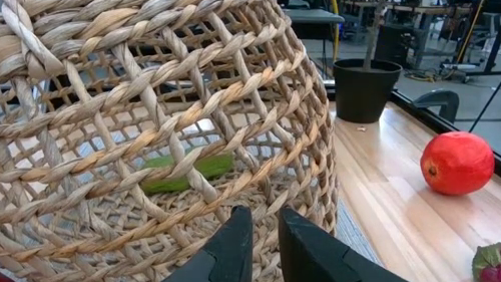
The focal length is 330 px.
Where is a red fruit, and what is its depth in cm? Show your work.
Position in the image: (457, 160)
Endpoints: (457, 131), (457, 195)
Size in pixels = 195 - 131 = 64 px
Real size: about 7.4 cm
Depth = focal length * real size / size in pixels = 330 * 7.4 / 64 = 38.2 cm
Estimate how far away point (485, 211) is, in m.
0.36
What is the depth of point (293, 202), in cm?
16.9
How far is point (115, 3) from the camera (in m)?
0.13
